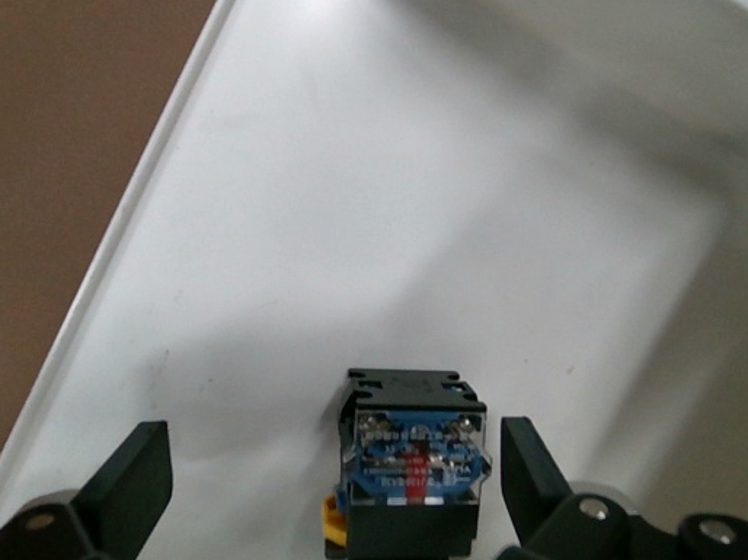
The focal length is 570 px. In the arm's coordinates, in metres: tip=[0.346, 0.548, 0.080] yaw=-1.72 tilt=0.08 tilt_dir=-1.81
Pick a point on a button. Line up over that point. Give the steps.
Button: at (416, 463)
Where the gripper would land: (335, 431)
Error right in the image ≈ 0.018 m
Error up in the image ≈ 0.005 m (measured in the arm's xy plane; from this camera angle, the point appears below the landing spot)
Image right, in the arm's axes = (cos(yaw), sin(yaw)) = (cos(-1.72), sin(-1.72)) = (-0.149, -0.989)
Image up, in the arm's axes = (-sin(yaw), cos(yaw)) = (0.989, -0.149)
Move = error right × image right + error up × image up = 0.018 × (-0.149, -0.989) + 0.005 × (0.989, -0.149) = (0.002, -0.019) m
Goal = tip + move = (0.346, 0.548) + (0.002, -0.019) = (0.348, 0.529) m
Distance to move = √(0.002² + (-0.019)²) = 0.019 m
Lined up before moving (within 0.02 m)? 0.019 < 0.02, so yes
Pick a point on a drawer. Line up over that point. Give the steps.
Drawer: at (384, 166)
Where the gripper would land: (335, 431)
Error right in the image ≈ 0.015 m
Error up in the image ≈ 0.076 m
Image right, in the arm's axes = (cos(yaw), sin(yaw)) = (cos(-1.72), sin(-1.72)) = (-0.149, -0.989)
Image up, in the arm's axes = (-sin(yaw), cos(yaw)) = (0.989, -0.149)
Move = error right × image right + error up × image up = 0.015 × (-0.149, -0.989) + 0.076 × (0.989, -0.149) = (0.073, -0.026) m
Goal = tip + move = (0.346, 0.548) + (0.073, -0.026) = (0.419, 0.522) m
Distance to move = √(0.073² + (-0.026)²) = 0.077 m
Lined up before moving (within 0.02 m)? 0.077 ≥ 0.02, so no
